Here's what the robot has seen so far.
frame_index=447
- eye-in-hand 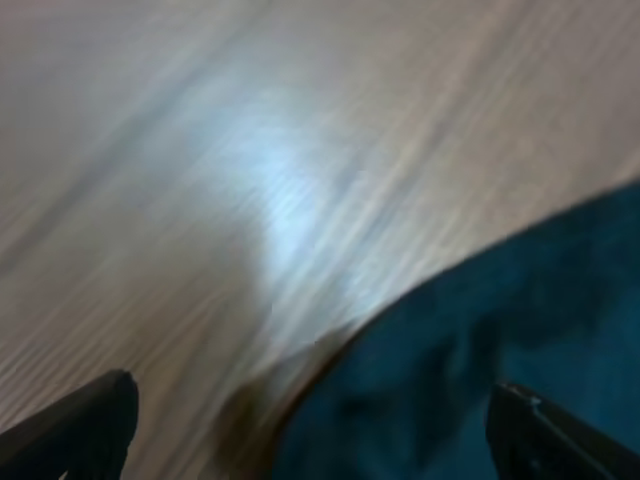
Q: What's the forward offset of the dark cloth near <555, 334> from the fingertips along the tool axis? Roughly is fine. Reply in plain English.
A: About 111 mm.
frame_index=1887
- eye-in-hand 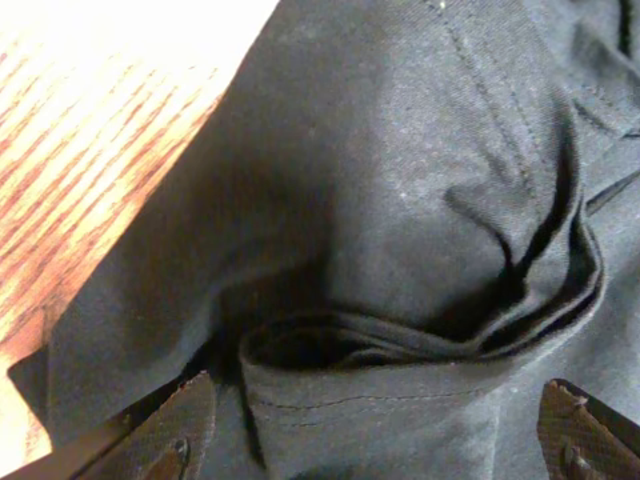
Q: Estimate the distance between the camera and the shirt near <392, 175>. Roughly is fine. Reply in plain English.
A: Roughly 133 mm from the viewpoint.
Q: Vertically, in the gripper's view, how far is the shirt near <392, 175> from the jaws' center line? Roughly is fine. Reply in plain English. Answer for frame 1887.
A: The shirt near <392, 175> is 32 mm up.
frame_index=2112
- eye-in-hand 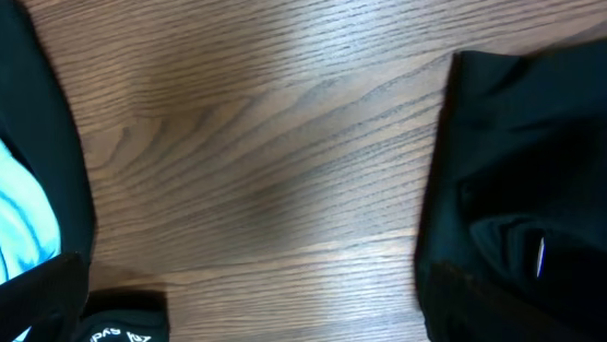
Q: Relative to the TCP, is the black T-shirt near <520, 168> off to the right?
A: Yes
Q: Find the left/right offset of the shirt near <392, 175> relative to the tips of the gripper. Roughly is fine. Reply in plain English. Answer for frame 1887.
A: Estimate: 5 mm right.
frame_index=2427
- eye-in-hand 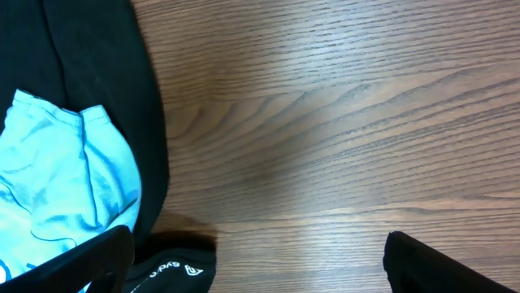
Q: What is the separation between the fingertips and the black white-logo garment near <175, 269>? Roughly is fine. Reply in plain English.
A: It's 216 mm.
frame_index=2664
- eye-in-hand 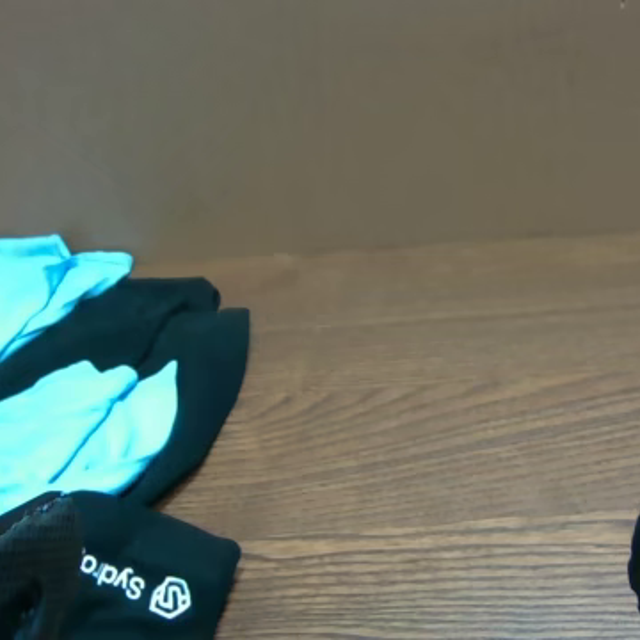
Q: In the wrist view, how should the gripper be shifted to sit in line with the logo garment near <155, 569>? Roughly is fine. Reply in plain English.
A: You'd go 93 mm left and 144 mm down.
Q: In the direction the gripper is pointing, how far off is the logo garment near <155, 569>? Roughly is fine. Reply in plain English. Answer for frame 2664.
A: Close to 114 mm.
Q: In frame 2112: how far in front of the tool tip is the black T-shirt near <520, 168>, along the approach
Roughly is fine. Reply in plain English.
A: About 131 mm.
